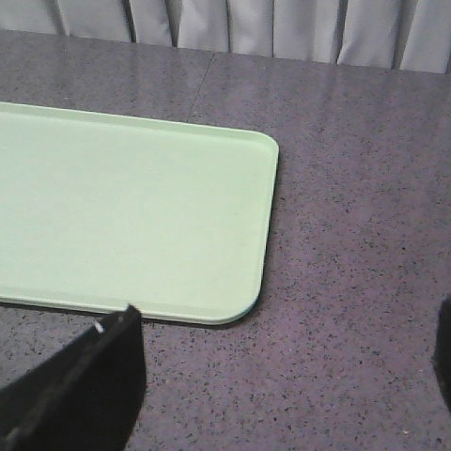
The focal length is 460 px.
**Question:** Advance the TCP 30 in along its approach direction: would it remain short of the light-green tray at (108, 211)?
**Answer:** no

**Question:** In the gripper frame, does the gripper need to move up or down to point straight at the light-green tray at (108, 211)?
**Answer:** down

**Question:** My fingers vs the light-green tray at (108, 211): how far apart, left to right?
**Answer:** left: 16 cm

